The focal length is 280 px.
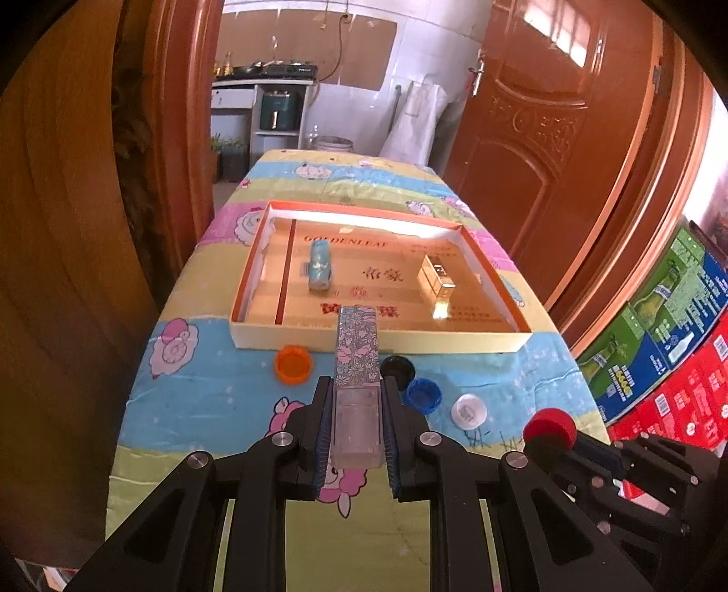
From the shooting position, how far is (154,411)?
166 millimetres

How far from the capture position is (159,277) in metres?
0.26

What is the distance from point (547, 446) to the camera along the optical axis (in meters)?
0.10

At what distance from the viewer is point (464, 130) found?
978mm

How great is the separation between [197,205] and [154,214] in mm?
95

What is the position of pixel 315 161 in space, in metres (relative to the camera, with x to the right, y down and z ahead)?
(-0.109, -0.370, 0.617)

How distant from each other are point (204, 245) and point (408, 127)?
5.075 feet

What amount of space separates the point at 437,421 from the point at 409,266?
20.3 centimetres

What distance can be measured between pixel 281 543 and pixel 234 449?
0.14 m

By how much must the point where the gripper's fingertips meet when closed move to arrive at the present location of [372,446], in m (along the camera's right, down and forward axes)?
(0.005, 0.018, -0.029)

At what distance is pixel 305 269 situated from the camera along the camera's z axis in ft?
1.02

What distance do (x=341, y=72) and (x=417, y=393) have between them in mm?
2264

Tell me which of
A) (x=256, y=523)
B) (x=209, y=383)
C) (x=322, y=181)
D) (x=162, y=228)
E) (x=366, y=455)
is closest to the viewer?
(x=256, y=523)

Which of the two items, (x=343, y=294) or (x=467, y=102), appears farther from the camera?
(x=467, y=102)

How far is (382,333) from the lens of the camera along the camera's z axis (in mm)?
229

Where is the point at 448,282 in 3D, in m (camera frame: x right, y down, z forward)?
(0.103, -0.033, 0.312)

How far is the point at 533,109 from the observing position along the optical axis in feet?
1.92

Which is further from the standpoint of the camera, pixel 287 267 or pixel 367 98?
pixel 367 98

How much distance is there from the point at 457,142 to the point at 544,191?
0.60 metres

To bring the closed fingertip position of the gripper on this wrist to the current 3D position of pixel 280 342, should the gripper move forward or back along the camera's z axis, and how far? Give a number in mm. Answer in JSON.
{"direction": "forward", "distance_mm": 93}

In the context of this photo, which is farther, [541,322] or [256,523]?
[541,322]

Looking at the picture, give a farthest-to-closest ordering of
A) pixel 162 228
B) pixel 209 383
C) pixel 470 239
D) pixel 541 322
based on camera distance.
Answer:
1. pixel 470 239
2. pixel 541 322
3. pixel 162 228
4. pixel 209 383

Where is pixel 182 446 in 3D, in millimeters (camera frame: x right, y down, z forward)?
(-128, 97, 156)

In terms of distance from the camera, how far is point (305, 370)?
220 millimetres

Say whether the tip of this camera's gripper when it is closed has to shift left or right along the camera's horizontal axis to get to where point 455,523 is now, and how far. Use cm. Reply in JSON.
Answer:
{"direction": "right", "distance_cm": 2.2}

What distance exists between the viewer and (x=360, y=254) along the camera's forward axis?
0.35 meters

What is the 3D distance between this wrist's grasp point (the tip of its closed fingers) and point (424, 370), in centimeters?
13.2
